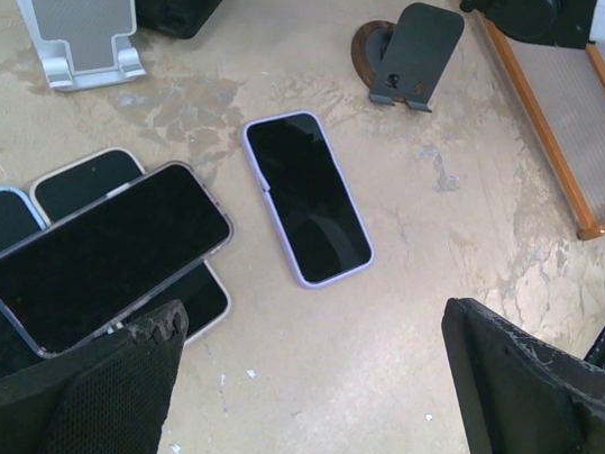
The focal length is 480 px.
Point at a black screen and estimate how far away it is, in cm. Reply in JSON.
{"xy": [306, 197], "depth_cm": 41.5}
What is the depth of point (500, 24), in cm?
29.5
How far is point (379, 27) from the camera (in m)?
0.507
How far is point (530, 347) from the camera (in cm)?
10.3
